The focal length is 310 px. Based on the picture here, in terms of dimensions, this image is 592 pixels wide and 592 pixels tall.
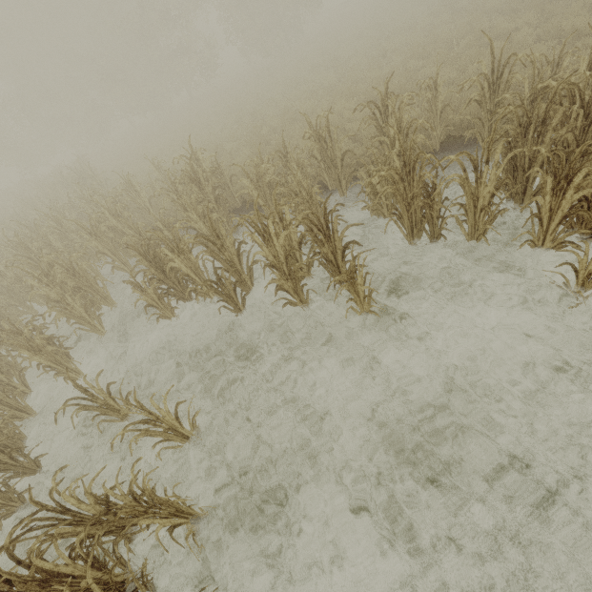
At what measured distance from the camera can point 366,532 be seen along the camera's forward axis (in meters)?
3.13

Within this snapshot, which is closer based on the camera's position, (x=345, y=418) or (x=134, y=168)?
(x=345, y=418)

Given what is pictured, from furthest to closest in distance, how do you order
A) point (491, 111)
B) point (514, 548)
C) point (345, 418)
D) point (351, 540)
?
1. point (491, 111)
2. point (345, 418)
3. point (351, 540)
4. point (514, 548)

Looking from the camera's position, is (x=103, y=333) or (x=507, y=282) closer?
(x=507, y=282)

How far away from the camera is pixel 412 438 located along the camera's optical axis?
11.6 ft

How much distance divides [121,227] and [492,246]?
851 cm

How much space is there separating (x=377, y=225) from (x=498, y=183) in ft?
7.27

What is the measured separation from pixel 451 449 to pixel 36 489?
620 cm

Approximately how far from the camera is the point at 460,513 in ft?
9.79

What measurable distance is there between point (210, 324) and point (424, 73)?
10.4 meters

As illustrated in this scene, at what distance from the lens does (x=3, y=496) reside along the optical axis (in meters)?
4.30

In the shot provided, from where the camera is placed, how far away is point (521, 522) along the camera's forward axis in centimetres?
281

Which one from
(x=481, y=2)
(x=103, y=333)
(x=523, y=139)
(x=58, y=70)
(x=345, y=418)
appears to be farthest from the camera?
(x=58, y=70)

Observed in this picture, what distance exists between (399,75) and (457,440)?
12.0 metres

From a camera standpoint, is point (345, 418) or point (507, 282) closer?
point (345, 418)

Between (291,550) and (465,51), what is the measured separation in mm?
13198

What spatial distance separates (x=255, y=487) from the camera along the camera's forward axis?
12.3ft

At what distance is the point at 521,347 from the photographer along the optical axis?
3758 mm

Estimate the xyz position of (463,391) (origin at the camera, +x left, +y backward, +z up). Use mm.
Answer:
(-2010, -3669, -1145)

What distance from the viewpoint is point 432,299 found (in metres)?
4.61

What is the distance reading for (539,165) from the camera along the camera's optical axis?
4.35 m

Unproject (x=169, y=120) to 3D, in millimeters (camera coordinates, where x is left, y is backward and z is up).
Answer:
(10932, -26254, 15089)

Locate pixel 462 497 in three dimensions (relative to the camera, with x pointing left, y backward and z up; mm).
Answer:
(-1669, -3058, -2016)
